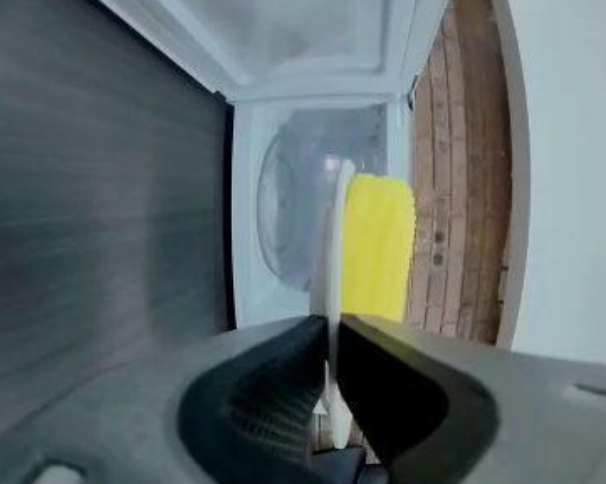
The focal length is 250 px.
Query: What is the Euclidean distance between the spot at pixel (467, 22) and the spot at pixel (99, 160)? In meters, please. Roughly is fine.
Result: 1.04 m
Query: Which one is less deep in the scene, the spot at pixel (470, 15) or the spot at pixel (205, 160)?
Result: the spot at pixel (205, 160)
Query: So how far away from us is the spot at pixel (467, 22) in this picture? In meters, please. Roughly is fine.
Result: 0.54 m
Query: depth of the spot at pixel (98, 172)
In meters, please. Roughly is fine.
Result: 0.16 m
